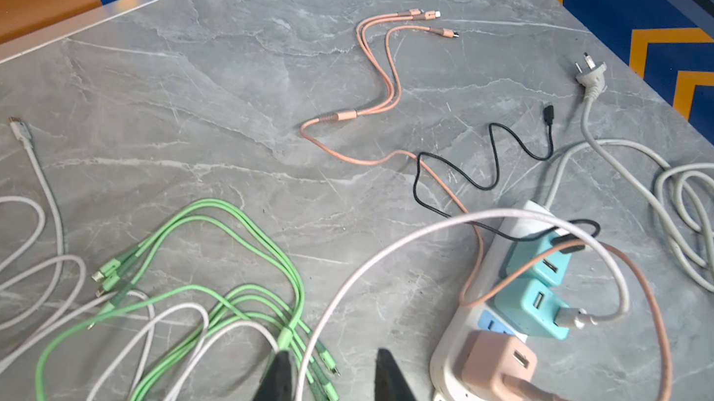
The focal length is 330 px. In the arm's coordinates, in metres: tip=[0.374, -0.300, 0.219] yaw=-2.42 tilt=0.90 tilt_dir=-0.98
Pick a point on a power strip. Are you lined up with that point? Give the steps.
Power strip: at (452, 397)
Where the gripper would land, going straight down: (297, 347)
Gap right in the picture ≈ 0.120 m
Gap up in the picture ≈ -0.033 m
Picture right, in the arm's axes = (cos(yaw), sin(yaw)) = (cos(-2.42), sin(-2.42)) = (-0.751, -0.661)
Picture up, in the arm's axes = (-sin(yaw), cos(yaw)) = (0.661, -0.751)
Move = gap right × picture right + gap up × picture up = 0.120 × (-0.751, -0.661) + (-0.033) × (0.661, -0.751) = (-0.112, -0.055) m
New position = tip + move = (0.374, -0.300) + (-0.112, -0.055) = (0.262, -0.355) m
Length of the move = √((-0.112)² + (-0.055)²) = 0.125 m
Lined up (within 0.02 m)? 0.125 ≥ 0.02, so no
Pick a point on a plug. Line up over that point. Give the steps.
Plug: at (501, 356)
Where the gripper would land, going straight down: (297, 347)
Gap right in the picture ≈ 0.136 m
Gap up in the picture ≈ -0.003 m
Picture right, in the arm's axes = (cos(yaw), sin(yaw)) = (cos(-2.42), sin(-2.42)) = (-0.751, -0.661)
Picture up, in the arm's axes = (-sin(yaw), cos(yaw)) = (0.661, -0.751)
Move = gap right × picture right + gap up × picture up = 0.136 × (-0.751, -0.661) + (-0.003) × (0.661, -0.751) = (-0.104, -0.088) m
New position = tip + move = (0.374, -0.300) + (-0.104, -0.088) = (0.270, -0.388) m
Length of the move = √((-0.104)² + (-0.088)²) = 0.136 m
Lined up already (within 0.02 m)? 0.136 ≥ 0.02, so no
